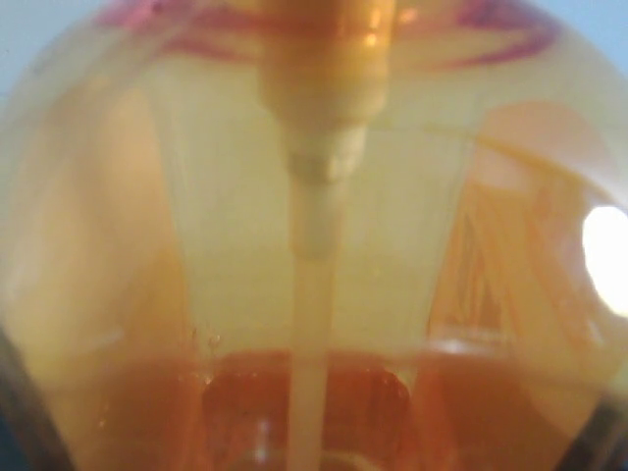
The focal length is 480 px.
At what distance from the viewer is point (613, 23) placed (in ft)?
1.469
